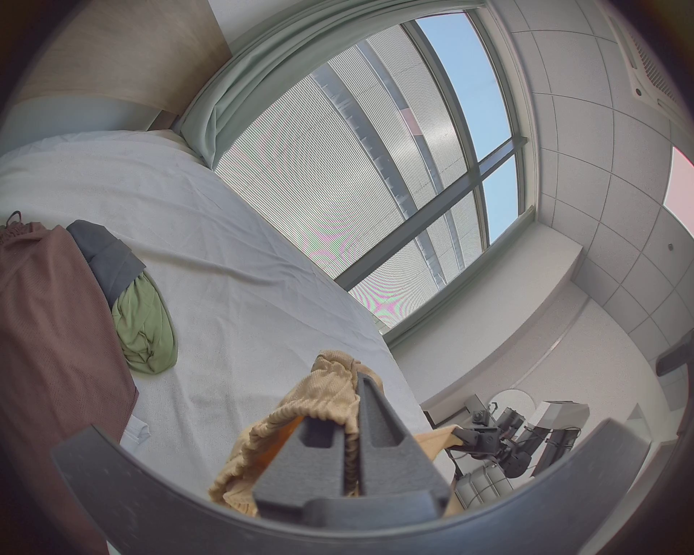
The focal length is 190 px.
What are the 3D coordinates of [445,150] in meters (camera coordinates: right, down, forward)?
(0.809, -1.043, 1.240)

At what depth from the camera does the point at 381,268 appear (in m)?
1.60

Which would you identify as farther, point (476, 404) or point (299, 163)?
point (476, 404)

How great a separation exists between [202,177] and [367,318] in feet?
4.68

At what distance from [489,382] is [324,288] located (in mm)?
2448

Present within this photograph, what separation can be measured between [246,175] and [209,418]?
3.688ft

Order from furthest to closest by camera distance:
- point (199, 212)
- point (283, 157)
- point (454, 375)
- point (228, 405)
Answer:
point (454, 375), point (283, 157), point (199, 212), point (228, 405)

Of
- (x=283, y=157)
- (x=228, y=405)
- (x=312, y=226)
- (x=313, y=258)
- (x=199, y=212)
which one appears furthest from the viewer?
(x=313, y=258)

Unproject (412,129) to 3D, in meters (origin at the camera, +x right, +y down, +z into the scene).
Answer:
(0.459, -1.041, 1.059)

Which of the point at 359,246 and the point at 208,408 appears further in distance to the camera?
the point at 359,246

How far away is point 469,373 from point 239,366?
2172mm

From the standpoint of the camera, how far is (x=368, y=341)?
3.658 ft

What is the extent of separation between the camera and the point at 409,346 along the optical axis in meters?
2.03

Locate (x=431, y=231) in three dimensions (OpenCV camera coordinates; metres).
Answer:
(0.760, -0.418, 1.562)

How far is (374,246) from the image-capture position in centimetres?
156.8

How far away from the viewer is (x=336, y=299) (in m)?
1.17

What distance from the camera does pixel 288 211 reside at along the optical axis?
112.7cm

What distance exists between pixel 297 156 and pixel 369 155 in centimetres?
46.6

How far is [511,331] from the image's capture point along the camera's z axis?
4.896ft

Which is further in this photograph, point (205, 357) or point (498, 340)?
point (498, 340)

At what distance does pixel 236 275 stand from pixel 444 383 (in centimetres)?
205.9

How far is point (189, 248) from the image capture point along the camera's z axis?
36.9cm

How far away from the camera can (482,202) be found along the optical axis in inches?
61.56
